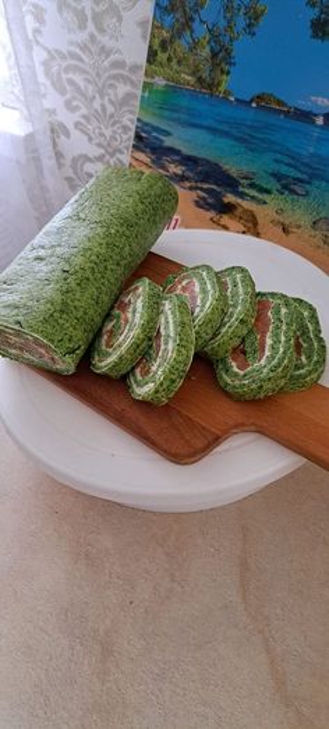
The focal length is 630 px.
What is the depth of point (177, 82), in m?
0.578
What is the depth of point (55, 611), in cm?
54.8
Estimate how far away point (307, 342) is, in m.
0.466
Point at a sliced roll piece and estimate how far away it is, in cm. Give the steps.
Pixel: (165, 354)
Endpoints: (149, 402), (184, 297)
Span in the image = sqrt((184 - 149)**2 + (402 - 297)**2) = 111 px
True span ~ 7.5 cm
Depth = focal length * true span / span in the image = 630 * 7.5 / 111 = 42.6 cm
